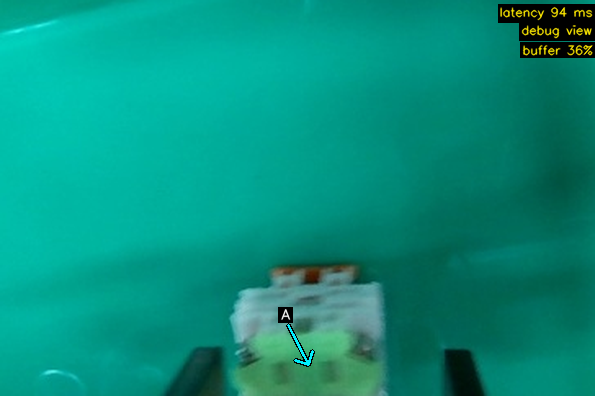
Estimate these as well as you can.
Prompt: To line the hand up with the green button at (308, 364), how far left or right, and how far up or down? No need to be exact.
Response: Left: 0 centimetres / up: 1 centimetre.

